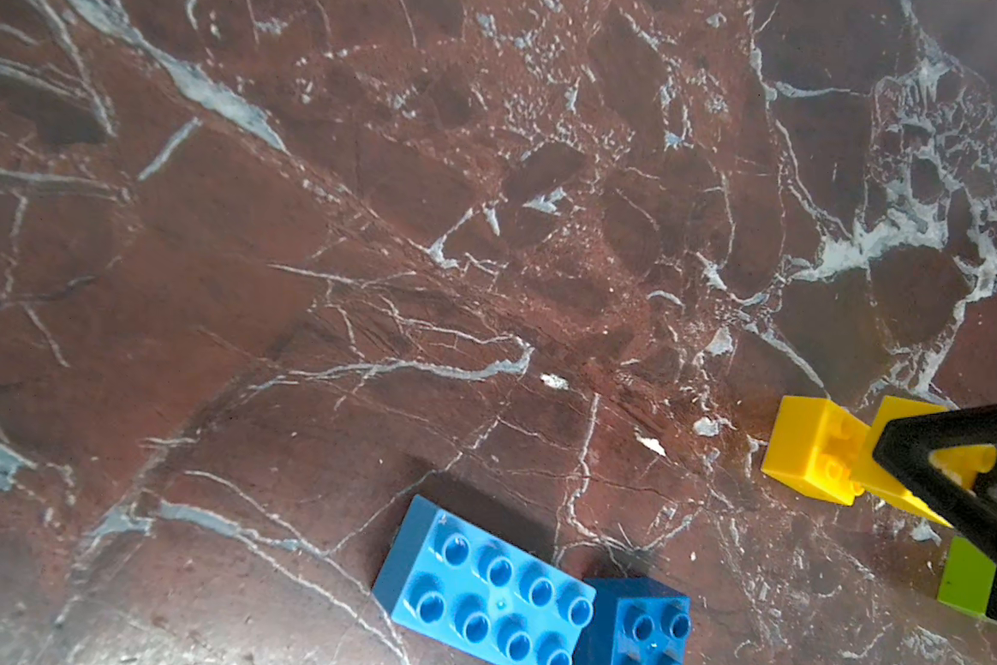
### The long blue brick at pixel (462, 588): how long?
2.6 in.

